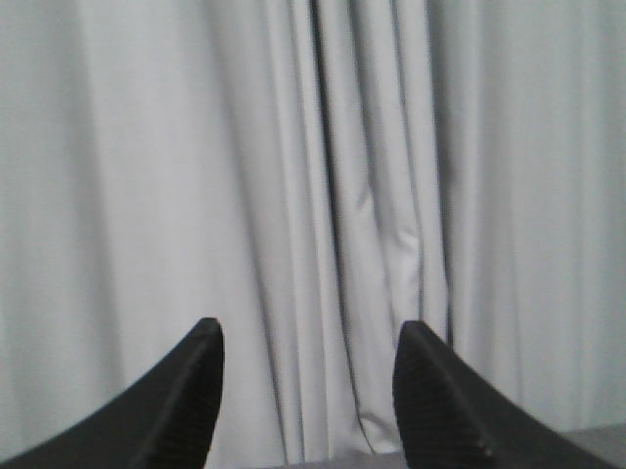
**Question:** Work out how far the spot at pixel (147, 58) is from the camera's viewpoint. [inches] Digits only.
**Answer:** 22.1

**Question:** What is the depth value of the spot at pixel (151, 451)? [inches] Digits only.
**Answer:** 2.5

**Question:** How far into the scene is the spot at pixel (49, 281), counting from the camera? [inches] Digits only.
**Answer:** 22.3

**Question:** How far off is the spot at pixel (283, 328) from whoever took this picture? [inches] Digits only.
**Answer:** 25.4

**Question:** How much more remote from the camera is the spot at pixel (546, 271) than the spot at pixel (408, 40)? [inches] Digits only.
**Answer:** 4.8

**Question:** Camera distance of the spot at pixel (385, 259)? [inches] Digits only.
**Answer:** 24.6

